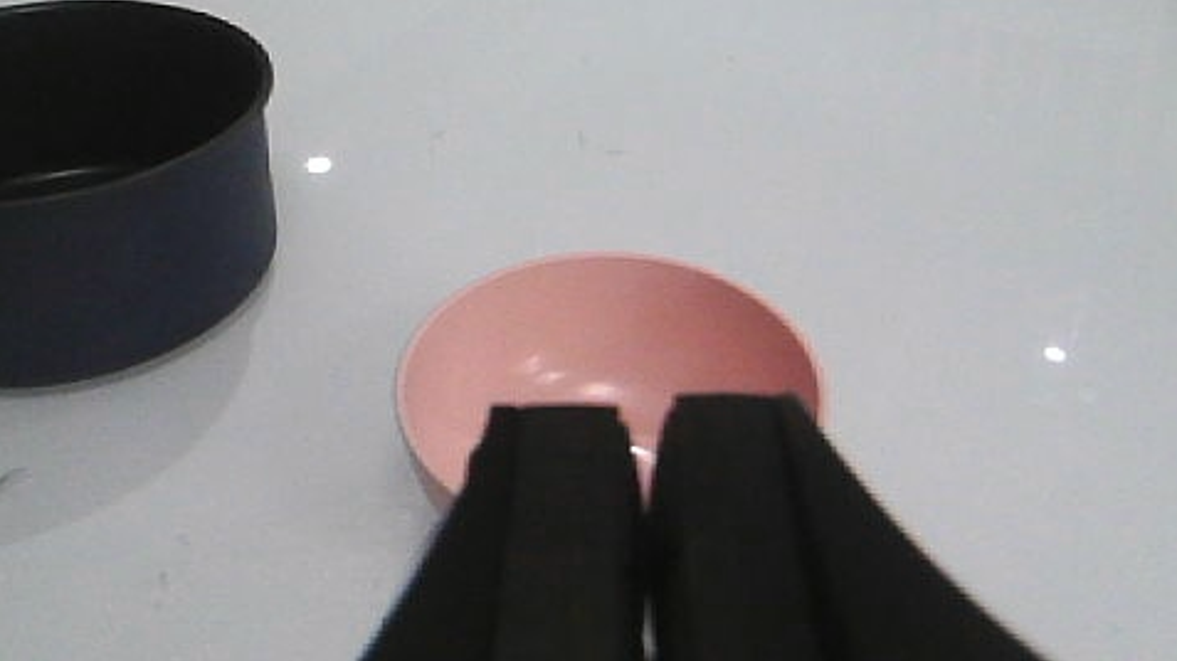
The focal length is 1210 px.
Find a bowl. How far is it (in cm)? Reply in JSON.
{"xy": [627, 331], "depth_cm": 44.2}
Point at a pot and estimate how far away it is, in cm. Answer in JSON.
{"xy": [8, 277], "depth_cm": 41.3}
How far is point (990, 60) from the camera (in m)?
0.729
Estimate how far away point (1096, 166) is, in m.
0.626
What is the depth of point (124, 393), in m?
0.449
